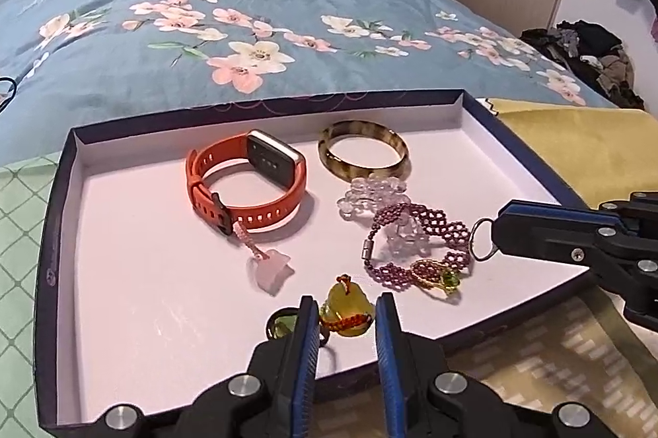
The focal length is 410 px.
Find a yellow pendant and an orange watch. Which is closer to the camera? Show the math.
Yellow pendant: pixel (345, 312), depth ~ 12.5 cm
Orange watch: pixel (268, 155), depth ~ 23.5 cm
Comparison: 12.5 < 23.5
Closer to the camera: yellow pendant
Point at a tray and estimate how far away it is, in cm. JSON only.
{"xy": [150, 309], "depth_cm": 16.9}
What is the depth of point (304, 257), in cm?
20.7
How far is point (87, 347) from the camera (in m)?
0.148
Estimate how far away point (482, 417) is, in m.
0.067
